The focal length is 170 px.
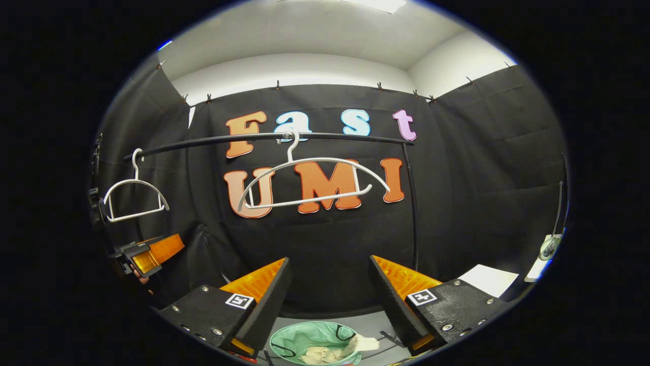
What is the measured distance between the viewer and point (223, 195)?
862 millimetres

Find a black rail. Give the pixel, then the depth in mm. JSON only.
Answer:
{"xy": [264, 137], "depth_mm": 371}

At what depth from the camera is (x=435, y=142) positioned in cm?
106.6

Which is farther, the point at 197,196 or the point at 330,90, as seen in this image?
the point at 330,90

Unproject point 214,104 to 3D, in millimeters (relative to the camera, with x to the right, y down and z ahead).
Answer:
(-924, -766, 931)

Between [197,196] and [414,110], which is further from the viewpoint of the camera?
[414,110]

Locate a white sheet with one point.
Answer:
[487, 279]

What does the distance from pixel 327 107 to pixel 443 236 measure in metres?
1.406

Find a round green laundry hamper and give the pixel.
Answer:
[315,341]

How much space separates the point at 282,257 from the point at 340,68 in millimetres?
2359

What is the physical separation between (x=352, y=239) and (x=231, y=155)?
93.7 centimetres

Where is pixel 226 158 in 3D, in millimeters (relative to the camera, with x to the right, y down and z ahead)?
(-624, -203, 869)

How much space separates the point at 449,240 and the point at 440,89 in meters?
2.006

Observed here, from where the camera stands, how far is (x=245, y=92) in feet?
3.238

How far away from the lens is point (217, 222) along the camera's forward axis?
836 millimetres

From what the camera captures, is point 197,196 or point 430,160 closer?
point 197,196

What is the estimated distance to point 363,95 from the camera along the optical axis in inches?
41.47

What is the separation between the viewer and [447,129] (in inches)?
40.63

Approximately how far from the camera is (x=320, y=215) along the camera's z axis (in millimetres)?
914

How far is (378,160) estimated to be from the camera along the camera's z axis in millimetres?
965
